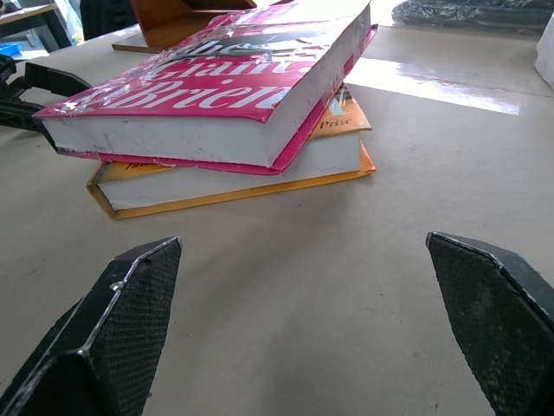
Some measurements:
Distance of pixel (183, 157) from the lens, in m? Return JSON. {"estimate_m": 0.170}
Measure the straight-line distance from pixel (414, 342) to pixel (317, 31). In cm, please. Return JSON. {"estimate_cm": 19.5}
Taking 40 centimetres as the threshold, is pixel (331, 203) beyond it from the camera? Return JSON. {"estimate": false}
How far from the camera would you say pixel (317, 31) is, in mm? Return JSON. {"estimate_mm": 224}
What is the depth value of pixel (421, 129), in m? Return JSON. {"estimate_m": 0.232}
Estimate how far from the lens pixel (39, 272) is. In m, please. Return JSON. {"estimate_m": 0.182}
